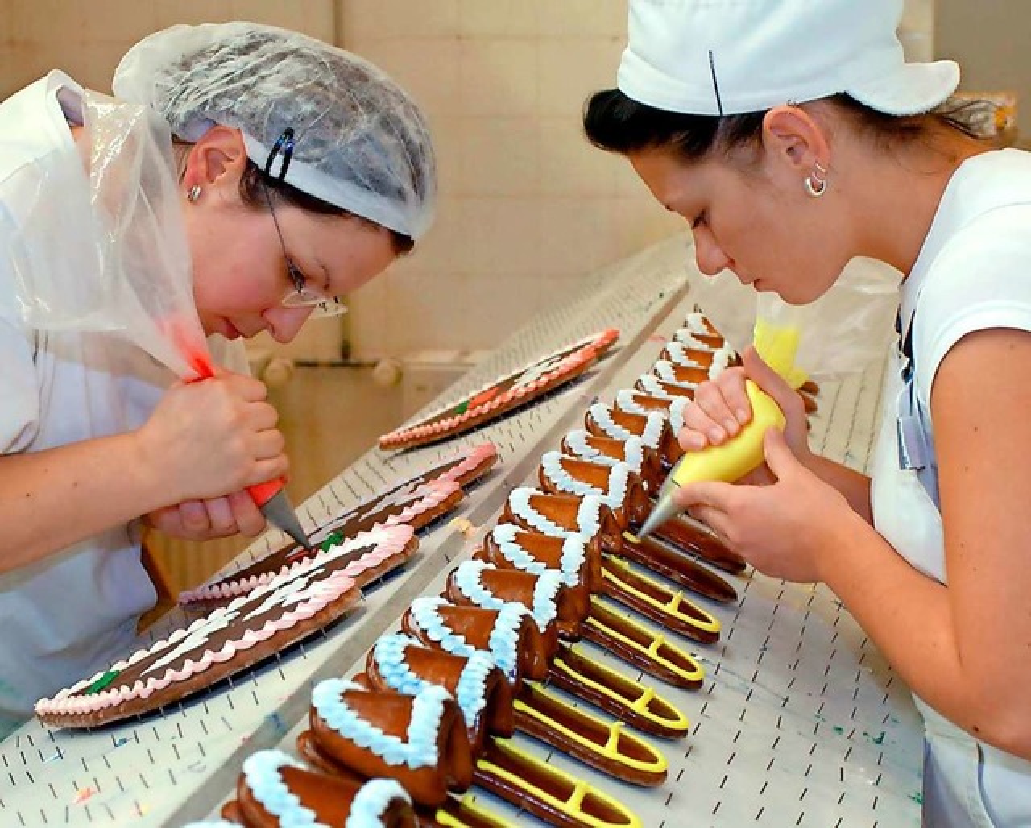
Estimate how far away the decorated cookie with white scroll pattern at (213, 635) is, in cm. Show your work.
Opposite edges: (50, 726), (415, 532)
Actual size ≈ 33.6 cm
Apparent size = √((415 − 50)² + (726 − 532)²) = 413 px
Focal length ≈ 1240 px
Depth = focal length × actual size ÷ apparent size = 1240 × 33.6 ÷ 413 = 100.9 cm
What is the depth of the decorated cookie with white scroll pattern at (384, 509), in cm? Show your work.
Opposite edges: (182, 605), (497, 449)
Actual size ≈ 37.3 cm
Apparent size = √((497 − 182)² + (605 − 449)²) = 352 px
Depth = focal length × actual size ÷ apparent size = 1240 × 37.3 ÷ 352 = 131.4 cm
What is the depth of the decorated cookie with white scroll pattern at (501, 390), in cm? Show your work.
Opposite edges: (379, 449), (619, 333)
Actual size ≈ 37.7 cm
Apparent size = √((619 − 379)² + (449 − 333)²) = 267 px
Depth = focal length × actual size ÷ apparent size = 1240 × 37.7 ÷ 267 = 175.1 cm
